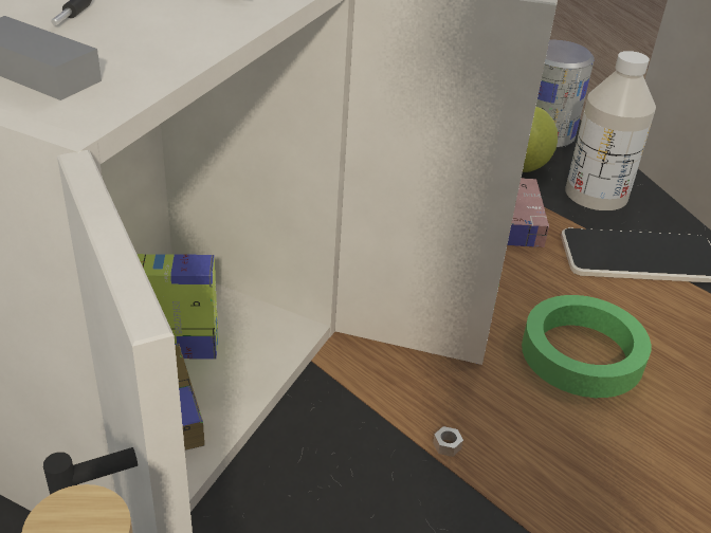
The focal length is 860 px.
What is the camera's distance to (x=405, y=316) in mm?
727

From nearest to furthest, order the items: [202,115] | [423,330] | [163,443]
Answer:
[163,443]
[202,115]
[423,330]

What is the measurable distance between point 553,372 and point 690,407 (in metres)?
0.113

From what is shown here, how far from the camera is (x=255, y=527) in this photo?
0.598 metres

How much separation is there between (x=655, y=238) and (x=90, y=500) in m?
0.754

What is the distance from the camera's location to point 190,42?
0.469m

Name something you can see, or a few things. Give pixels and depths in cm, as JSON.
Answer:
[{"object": "phone", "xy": [641, 255], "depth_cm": 86.6}, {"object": "plug", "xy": [71, 10], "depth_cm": 48.3}, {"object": "block", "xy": [33, 57], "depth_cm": 40.5}]

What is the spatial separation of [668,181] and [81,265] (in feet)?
3.862

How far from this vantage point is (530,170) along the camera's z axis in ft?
3.217

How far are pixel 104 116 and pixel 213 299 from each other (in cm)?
28.7

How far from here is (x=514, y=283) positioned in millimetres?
831

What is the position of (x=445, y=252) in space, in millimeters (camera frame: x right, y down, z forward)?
(71, -11, 677)

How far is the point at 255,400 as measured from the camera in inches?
26.54

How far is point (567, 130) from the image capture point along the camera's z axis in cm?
103.1

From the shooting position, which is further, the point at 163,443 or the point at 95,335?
the point at 95,335

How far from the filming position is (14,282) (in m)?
0.449

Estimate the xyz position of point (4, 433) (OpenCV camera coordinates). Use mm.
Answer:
(-226, 107, 549)

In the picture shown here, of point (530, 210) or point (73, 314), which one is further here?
point (530, 210)
